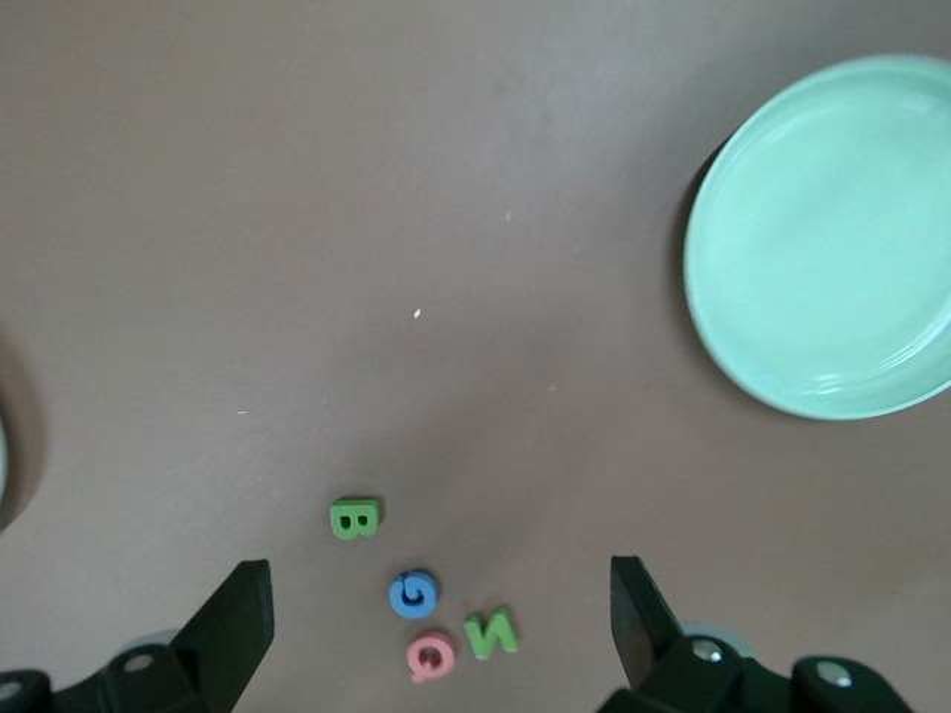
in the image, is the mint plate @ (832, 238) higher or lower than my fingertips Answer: higher
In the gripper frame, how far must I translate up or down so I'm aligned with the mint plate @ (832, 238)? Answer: 11.1 cm up
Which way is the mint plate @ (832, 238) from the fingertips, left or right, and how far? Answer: 22.5 cm right
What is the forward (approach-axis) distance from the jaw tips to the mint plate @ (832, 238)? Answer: around 19.1 cm
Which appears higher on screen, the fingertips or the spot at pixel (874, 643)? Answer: the fingertips
